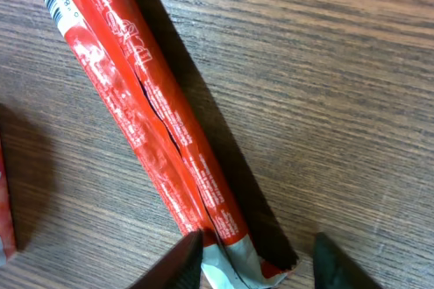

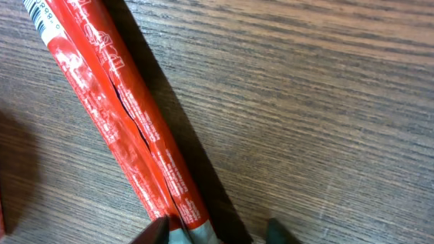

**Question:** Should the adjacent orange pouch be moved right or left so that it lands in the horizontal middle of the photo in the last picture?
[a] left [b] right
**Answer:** [b]

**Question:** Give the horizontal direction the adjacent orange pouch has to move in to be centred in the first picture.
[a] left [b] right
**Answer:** [b]

